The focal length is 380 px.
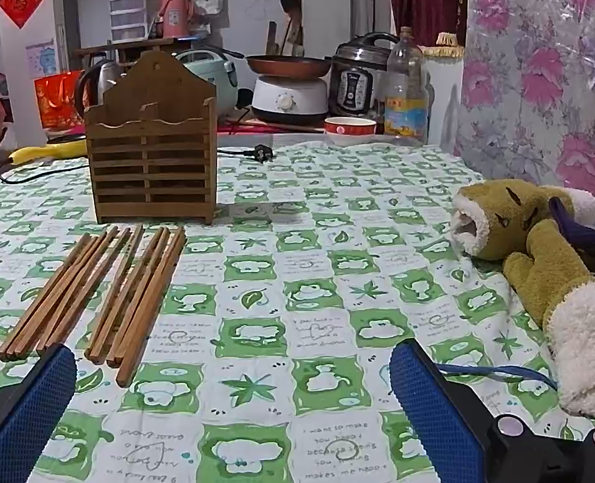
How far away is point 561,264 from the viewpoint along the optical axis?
0.823ft

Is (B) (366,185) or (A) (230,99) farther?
(A) (230,99)

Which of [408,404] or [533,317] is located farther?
[533,317]

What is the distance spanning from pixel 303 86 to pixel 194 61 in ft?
1.090

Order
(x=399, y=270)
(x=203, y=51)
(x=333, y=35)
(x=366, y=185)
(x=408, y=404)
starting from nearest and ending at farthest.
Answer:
(x=408, y=404), (x=399, y=270), (x=366, y=185), (x=203, y=51), (x=333, y=35)

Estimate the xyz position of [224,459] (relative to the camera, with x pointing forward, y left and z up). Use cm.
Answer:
(15.8, 3.1, -10.4)

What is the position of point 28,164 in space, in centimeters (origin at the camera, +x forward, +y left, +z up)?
(71.3, 61.4, 18.2)

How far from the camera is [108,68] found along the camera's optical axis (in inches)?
41.69

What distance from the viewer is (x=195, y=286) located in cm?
30.0

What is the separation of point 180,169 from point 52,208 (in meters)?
0.207

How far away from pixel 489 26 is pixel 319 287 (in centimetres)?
66.9

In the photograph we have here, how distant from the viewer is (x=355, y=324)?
265mm

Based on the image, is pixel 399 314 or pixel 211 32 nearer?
pixel 399 314

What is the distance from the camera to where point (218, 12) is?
217.4 cm

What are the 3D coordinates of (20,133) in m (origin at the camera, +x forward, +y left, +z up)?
(2.225, 2.026, 0.821)

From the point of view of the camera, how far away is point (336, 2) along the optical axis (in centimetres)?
206.8

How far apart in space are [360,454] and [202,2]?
8.502 ft

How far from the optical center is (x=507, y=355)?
23.4 centimetres

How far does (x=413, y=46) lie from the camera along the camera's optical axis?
2.675ft

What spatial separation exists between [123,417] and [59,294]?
14.6cm

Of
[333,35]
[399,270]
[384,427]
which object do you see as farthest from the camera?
[333,35]

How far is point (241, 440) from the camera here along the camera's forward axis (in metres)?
0.169

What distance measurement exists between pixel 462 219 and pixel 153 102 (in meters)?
0.371
